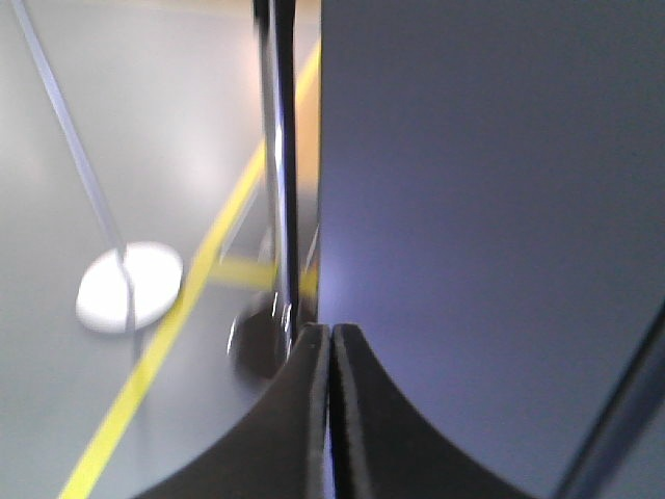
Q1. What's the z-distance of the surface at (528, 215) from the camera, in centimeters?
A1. 49.3 cm

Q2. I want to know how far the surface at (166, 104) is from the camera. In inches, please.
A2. 95.6 in

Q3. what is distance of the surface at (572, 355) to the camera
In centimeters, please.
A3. 59.3 cm

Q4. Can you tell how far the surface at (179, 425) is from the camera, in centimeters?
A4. 116.4 cm

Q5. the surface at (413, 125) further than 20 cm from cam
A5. yep

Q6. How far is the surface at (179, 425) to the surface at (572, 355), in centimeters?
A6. 89.4 cm

